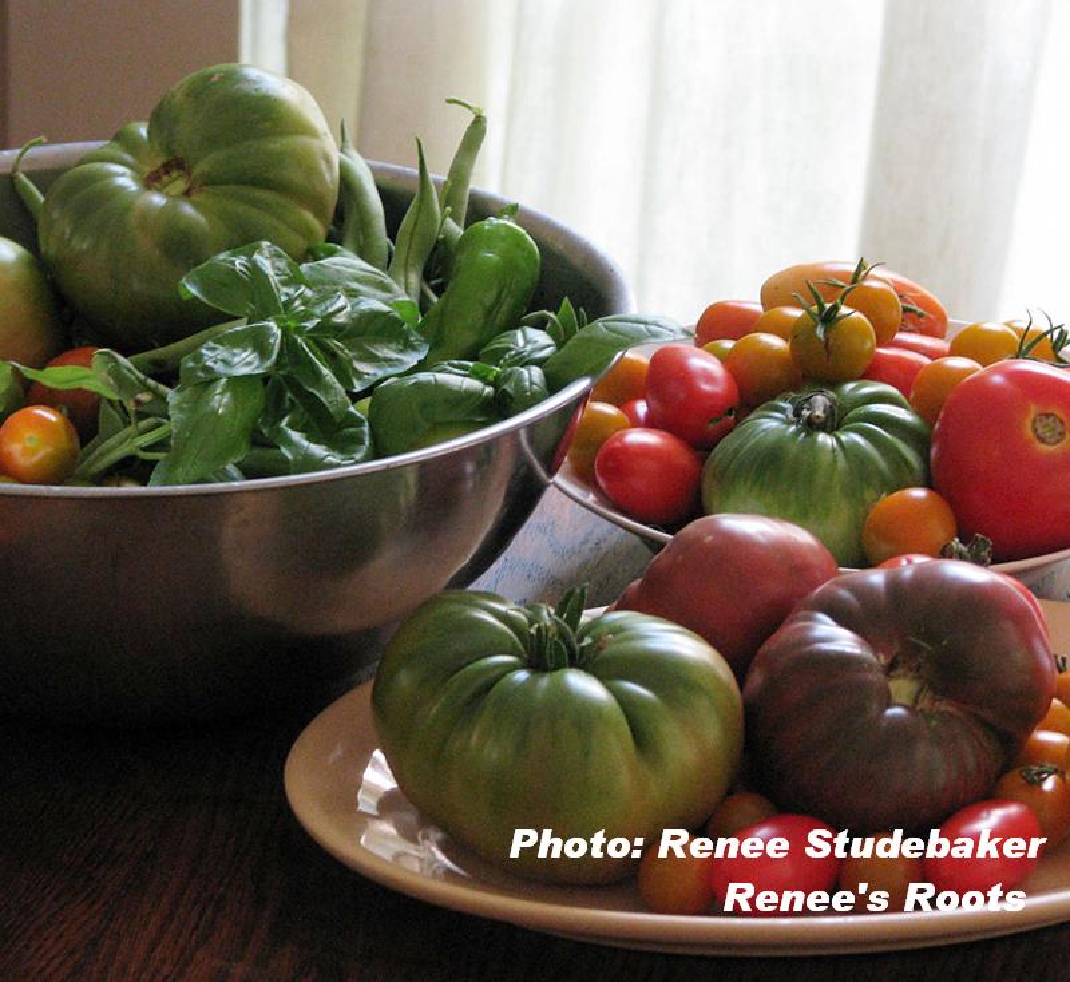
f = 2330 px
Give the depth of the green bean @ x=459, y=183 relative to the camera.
881 millimeters.
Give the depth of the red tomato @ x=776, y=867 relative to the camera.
622 millimeters.
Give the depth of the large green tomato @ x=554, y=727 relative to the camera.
622 millimeters.
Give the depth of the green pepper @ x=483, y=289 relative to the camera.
803 millimeters.
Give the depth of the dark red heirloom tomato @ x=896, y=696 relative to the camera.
640 millimeters.
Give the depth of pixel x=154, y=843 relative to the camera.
675 millimeters.
